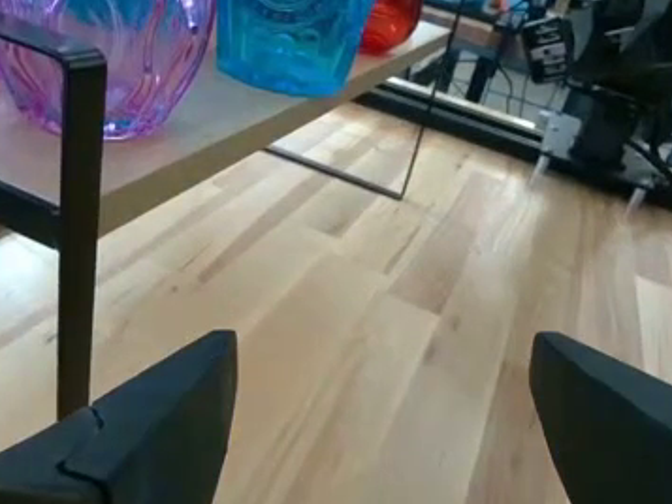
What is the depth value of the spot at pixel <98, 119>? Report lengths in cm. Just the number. 12.0
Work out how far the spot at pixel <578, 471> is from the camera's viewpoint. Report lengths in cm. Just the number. 9.0
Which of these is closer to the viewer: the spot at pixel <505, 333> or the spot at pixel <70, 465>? spot at pixel <70, 465>
